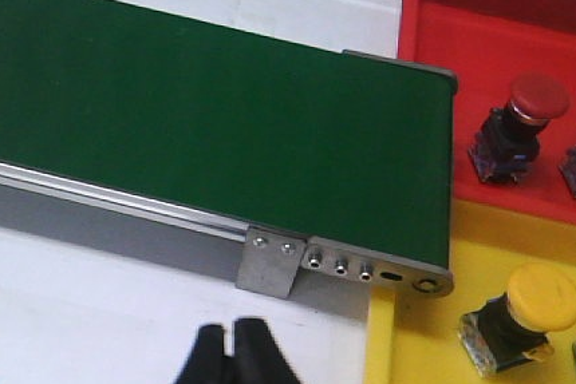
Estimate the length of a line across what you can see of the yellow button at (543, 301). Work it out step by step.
Physical size ≈ 3.6 cm
Edge pixels: (543, 264), (543, 331)
Size in pixels = 331 − 264 = 67 px
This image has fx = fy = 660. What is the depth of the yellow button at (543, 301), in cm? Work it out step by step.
Depth = focal length × physical size ÷ size in pixels = 660 × 3.6 ÷ 67 = 35.5 cm
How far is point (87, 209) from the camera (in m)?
0.43
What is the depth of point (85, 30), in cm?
42.6
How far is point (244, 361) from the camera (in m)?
0.10
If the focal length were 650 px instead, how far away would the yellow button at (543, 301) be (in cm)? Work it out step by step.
Depth = focal length × physical size ÷ size in pixels = 650 × 3.6 ÷ 67 = 34.9 cm
